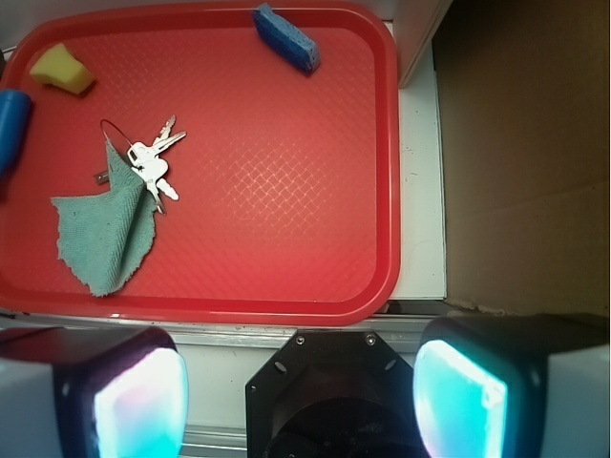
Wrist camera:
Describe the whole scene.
A red tray with a textured surface sits on a white surface, holding keys, a teal cloth, a yellow spongy piece, a blue spongy block and a blue rounded object at the left edge. A brown cardboard-like surface is on the right. Along the bottom are black gripper parts with glowing, pale blue-green tips.
what is distance between the tray at pixel (287, 191) and the point at (305, 151)
roughly 42 millimeters
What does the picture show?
A red tray holding a bunch of keys, a teal cloth and a few small blue and yellow items, seen from above a gripper.
What is the depth value of the point at pixel (62, 70)?
roughly 287 millimeters
Determine the distance from the point at (410, 20) to the point at (226, 109).
roughly 181 millimeters
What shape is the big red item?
Rectangular with rounded corners
In three-dimensional space, how far apart are the point at pixel (62, 70) and the point at (172, 131)?
roughly 127 millimeters
